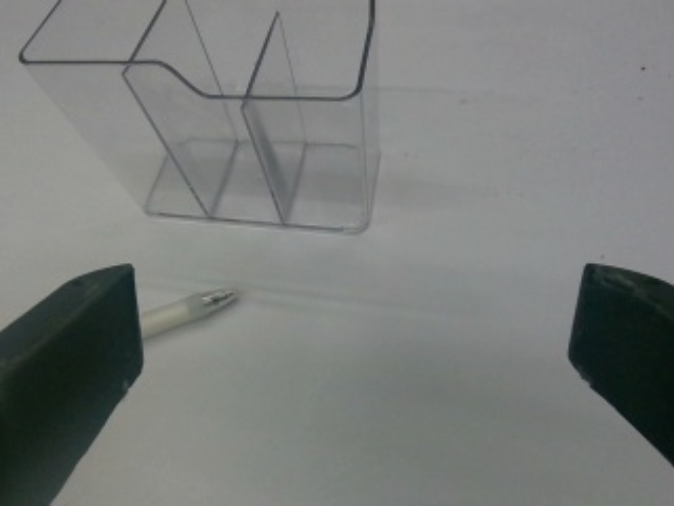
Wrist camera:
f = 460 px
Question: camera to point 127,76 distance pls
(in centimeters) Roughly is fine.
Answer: 16 cm.

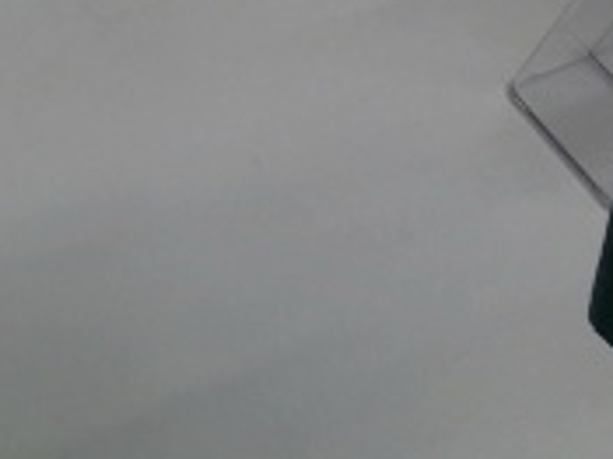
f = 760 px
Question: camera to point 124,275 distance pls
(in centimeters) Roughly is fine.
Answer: 21 cm.

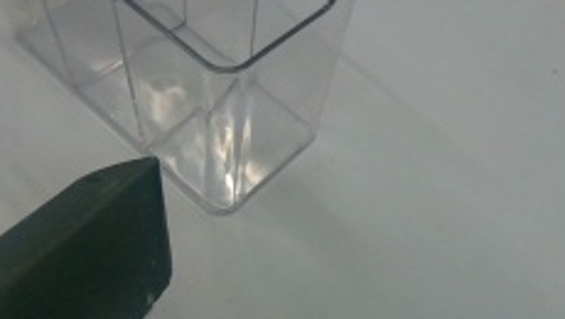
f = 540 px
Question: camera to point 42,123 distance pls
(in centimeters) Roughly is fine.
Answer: 23 cm.

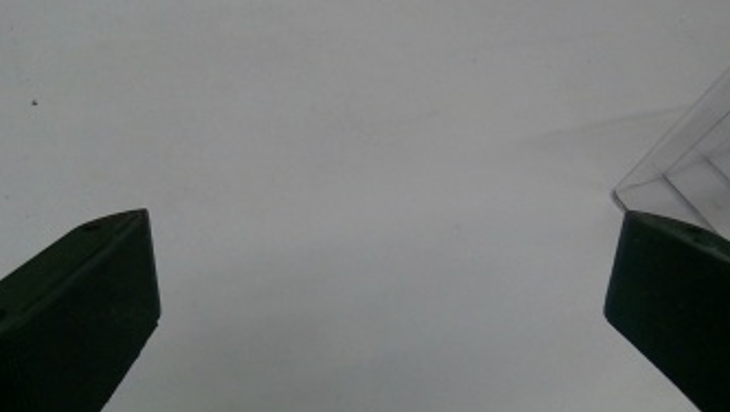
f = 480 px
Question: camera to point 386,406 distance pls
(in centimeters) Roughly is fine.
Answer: 19 cm.

